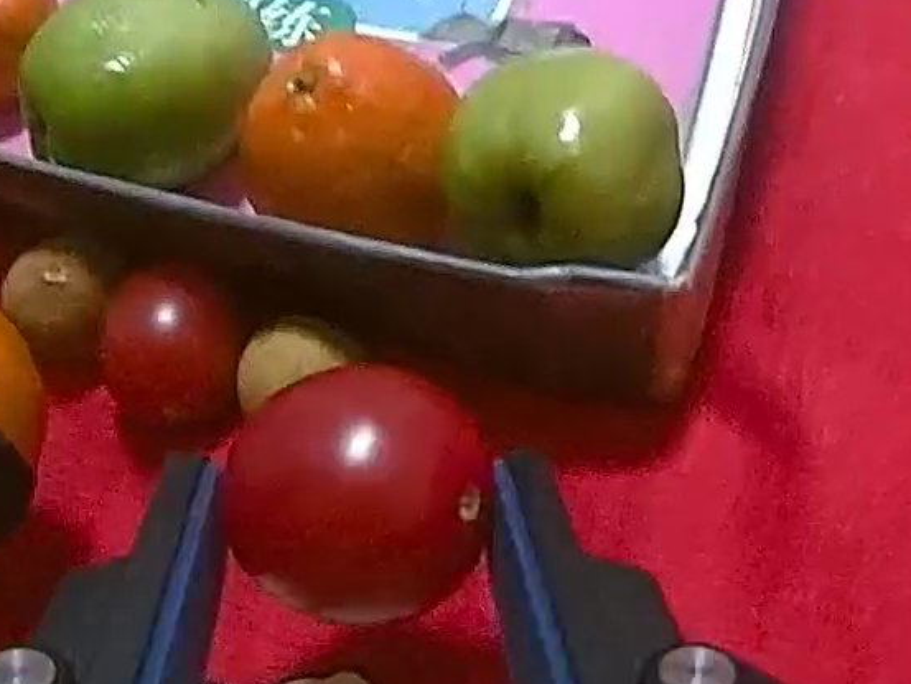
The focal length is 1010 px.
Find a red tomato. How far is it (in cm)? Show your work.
Pixel: (358, 478)
Opposite edges: (223, 481), (486, 506)
Span in pixels = √((486 − 223)² + (506 − 481)²) = 264 px
True span ≈ 3.1 cm
Depth = focal length × true span / span in pixels = 1010 × 3.1 / 264 = 11.9 cm
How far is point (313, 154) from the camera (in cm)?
16.6
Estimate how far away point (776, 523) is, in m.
0.143
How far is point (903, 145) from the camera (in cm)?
18.1
